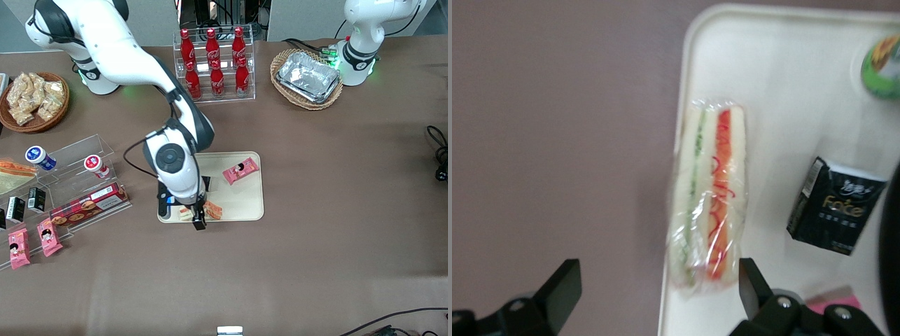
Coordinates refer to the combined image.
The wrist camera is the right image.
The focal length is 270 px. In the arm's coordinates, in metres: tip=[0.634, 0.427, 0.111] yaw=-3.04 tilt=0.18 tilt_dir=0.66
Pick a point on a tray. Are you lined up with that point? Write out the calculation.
Tray: at (781, 105)
Going straight down, the gripper lands at: (683, 206)
Offset right in the image ≈ 0.084 m
Offset up in the image ≈ 0.086 m
Image right, in the arm's axes = (cos(yaw), sin(yaw)) = (cos(-3.04), sin(-3.04)) = (-0.995, -0.101)
Image up, in the arm's axes = (-sin(yaw), cos(yaw)) = (0.101, -0.995)
Move = offset right * image right + offset up * image up = 0.084 * (-0.995, -0.101) + 0.086 * (0.101, -0.995) = (-0.075, -0.094) m
Target = tip + move = (0.634, 0.427) + (-0.075, -0.094) = (0.559, 0.333) m
Distance to move = sqrt((-0.075)^2 + (-0.094)^2) = 0.120 m
Lined up (within 0.02 m)? 0.120 >= 0.02, so no
